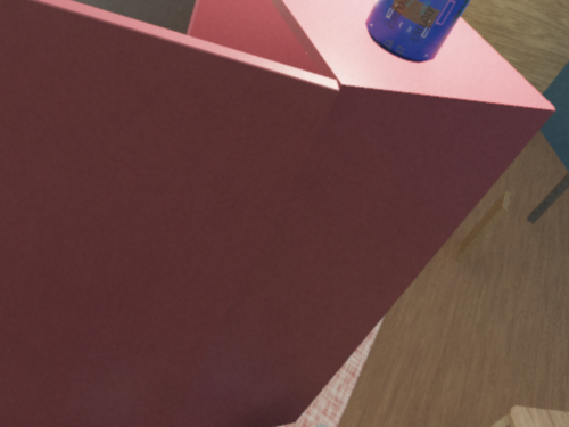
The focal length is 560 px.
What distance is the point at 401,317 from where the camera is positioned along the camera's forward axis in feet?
8.256

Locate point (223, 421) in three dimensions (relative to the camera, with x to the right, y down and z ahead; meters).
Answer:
(-0.089, 0.304, 0.815)

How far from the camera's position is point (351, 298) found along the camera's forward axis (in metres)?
0.667

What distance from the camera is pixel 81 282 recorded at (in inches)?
20.45

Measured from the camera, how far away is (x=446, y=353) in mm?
2461

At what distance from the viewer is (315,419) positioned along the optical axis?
954 mm

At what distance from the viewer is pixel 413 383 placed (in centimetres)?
227.4

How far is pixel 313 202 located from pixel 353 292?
7.68 inches

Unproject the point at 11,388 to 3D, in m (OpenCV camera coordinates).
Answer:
(-0.314, 0.202, 0.639)

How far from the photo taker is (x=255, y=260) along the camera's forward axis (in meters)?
0.533

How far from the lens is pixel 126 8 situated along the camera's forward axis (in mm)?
1137

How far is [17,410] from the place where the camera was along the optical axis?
2.211 ft

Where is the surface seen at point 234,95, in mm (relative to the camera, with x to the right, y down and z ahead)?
(-35, -83, 394)
